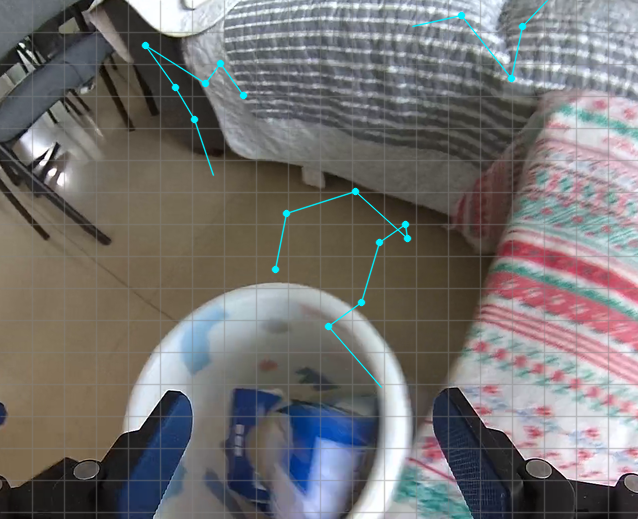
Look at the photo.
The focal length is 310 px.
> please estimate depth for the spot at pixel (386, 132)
approximately 47.0cm
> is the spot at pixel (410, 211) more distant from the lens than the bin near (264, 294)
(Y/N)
Y
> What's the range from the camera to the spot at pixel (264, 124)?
approximately 60.8cm
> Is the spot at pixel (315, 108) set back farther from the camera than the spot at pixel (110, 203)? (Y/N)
N
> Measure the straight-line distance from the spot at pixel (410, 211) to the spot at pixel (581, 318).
approximately 50.7cm
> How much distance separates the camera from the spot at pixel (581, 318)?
approximately 16.6cm
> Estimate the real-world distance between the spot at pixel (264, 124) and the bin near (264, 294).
approximately 45.3cm
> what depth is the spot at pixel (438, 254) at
approximately 58.4cm
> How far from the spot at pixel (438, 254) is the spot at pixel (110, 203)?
approximately 111.0cm
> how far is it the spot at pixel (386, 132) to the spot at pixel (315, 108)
approximately 13.0cm
